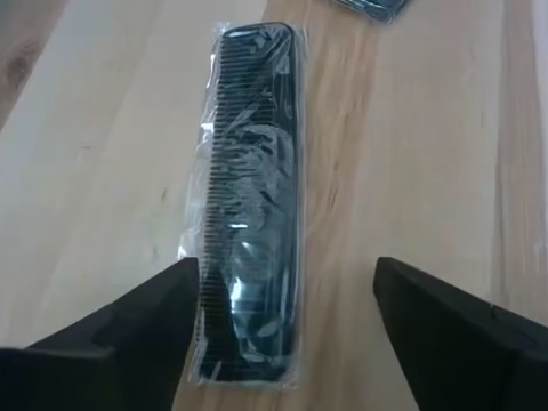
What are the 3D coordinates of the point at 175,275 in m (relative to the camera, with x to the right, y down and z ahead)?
(-0.024, 0.017, 0.088)

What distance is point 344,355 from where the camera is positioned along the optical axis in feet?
0.337

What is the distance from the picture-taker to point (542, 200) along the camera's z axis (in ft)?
0.370

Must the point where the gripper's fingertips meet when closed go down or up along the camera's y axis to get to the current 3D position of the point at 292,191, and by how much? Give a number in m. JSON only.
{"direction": "up", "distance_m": 0.024}

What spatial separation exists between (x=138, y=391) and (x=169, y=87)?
0.105m

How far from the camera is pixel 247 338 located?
9.9cm

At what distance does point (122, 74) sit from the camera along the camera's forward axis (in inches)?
5.41

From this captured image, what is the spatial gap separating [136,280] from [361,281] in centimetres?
6.8

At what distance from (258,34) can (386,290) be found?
3.89 inches

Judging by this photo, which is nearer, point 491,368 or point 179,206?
point 491,368

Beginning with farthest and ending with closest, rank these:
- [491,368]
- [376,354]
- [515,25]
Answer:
[515,25], [376,354], [491,368]

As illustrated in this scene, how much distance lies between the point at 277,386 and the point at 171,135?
0.286 feet

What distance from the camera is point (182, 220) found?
11.8cm

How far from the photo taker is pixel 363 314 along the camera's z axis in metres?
0.106

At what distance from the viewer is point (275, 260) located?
0.343ft

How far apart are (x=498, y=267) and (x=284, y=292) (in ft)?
0.203

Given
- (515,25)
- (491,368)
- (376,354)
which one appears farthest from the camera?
(515,25)

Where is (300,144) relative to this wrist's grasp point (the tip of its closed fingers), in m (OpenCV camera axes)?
(0.003, -0.040, 0.010)

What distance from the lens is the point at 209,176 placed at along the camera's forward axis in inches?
4.70

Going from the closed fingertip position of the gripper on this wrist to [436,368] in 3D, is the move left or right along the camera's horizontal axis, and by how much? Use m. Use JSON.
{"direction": "right", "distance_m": 0.028}

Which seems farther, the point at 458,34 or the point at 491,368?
the point at 458,34

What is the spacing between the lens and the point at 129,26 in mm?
145

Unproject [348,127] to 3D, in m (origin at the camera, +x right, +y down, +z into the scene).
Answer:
(0.025, -0.026, 0.124)

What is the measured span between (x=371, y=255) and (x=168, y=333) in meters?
0.063

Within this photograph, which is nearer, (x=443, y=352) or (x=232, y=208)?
(x=443, y=352)

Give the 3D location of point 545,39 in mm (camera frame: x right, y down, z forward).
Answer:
(93, -57, 130)

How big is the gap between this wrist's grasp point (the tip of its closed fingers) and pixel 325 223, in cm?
1.8
